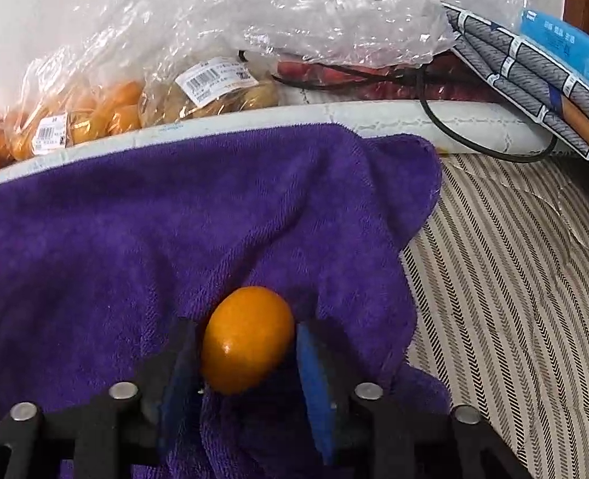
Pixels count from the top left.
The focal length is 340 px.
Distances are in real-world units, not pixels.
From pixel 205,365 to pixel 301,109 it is 15.1 cm.
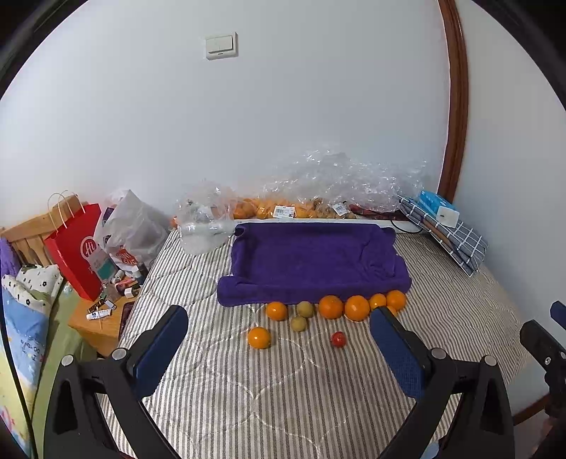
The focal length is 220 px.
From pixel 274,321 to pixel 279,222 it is 25.9 cm.
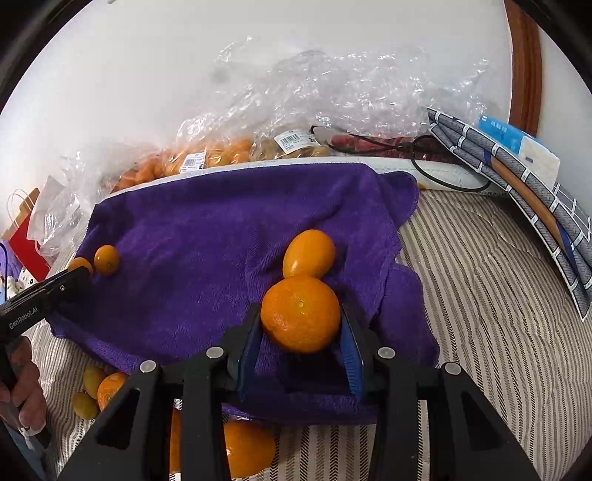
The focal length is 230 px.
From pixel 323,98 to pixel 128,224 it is 32.7 cm.
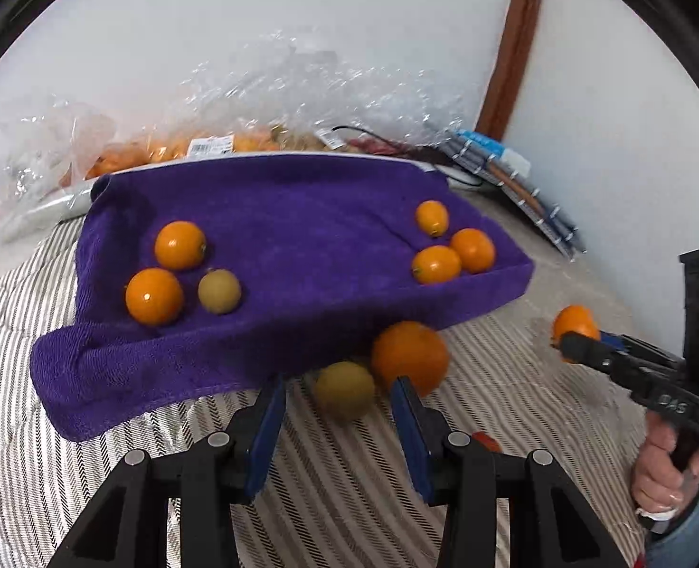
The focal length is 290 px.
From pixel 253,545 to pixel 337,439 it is 6.4 cm.
